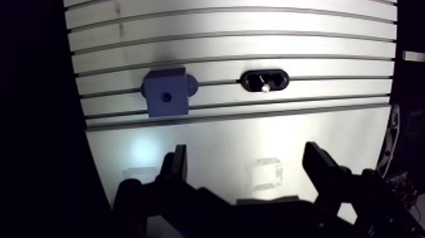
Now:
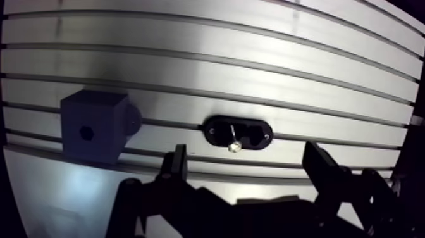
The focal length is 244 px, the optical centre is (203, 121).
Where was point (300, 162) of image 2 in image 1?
[313, 96]
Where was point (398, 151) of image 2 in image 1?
[391, 80]
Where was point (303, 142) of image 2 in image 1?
[312, 81]
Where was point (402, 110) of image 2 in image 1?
[387, 47]
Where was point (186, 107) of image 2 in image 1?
[226, 69]
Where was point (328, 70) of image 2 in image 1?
[319, 26]
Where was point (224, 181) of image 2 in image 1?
[262, 117]
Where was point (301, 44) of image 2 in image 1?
[297, 12]
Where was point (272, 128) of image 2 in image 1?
[288, 73]
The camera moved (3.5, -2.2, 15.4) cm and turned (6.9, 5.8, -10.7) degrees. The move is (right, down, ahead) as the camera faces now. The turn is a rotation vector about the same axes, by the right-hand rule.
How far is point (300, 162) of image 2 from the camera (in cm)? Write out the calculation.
Match in image 1: (313, 96)
Lens distortion: too large to triangulate
Depth: about 38.2 cm
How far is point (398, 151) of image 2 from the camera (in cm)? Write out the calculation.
Match in image 1: (391, 80)
Lens distortion: too large to triangulate
Depth: about 39.8 cm
